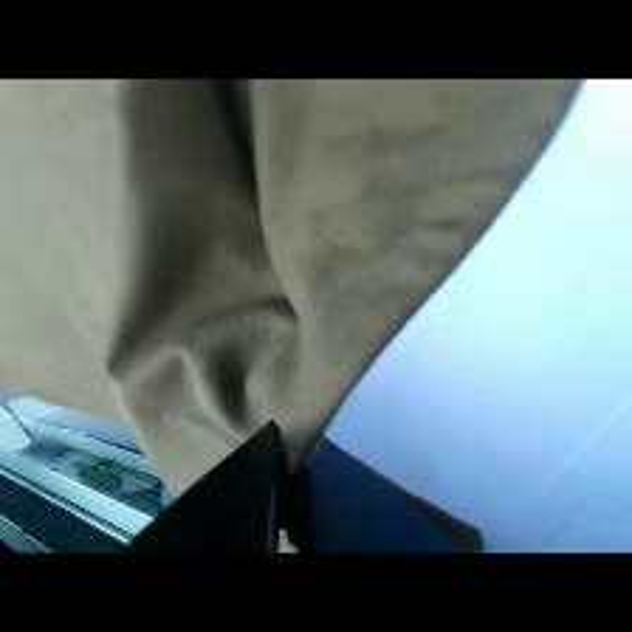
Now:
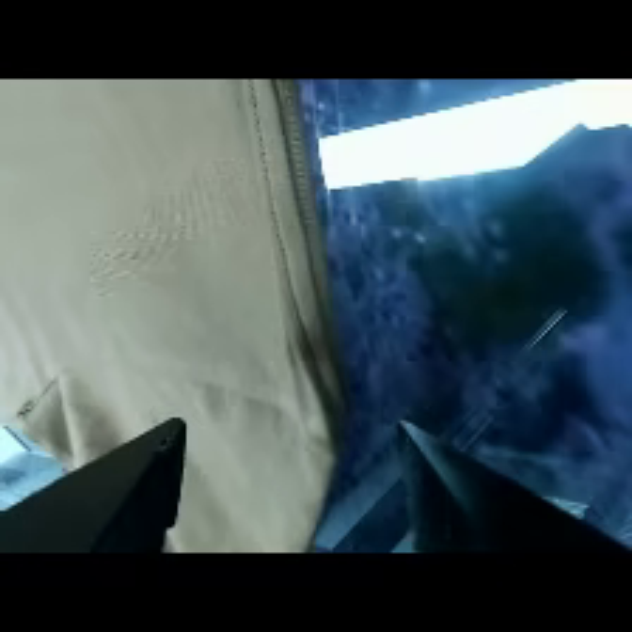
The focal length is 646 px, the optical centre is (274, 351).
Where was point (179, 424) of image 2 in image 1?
on the gripper
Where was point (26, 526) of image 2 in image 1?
on the gripper
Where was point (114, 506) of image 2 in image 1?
on the gripper
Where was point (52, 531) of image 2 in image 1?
on the gripper
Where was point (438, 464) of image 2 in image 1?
on the gripper
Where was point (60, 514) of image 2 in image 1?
on the gripper
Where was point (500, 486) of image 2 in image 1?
on the gripper
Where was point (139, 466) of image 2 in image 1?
on the gripper
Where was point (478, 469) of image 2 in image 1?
on the gripper
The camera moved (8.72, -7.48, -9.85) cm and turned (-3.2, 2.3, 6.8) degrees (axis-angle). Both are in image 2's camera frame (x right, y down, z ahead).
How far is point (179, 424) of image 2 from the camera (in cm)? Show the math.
Same point in image 1: it moves with the camera, so can't triangulate
Depth ≈ 16.1 cm
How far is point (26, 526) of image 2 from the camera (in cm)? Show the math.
Same point in image 1: it moves with the camera, so can't triangulate
Depth ≈ 10.6 cm
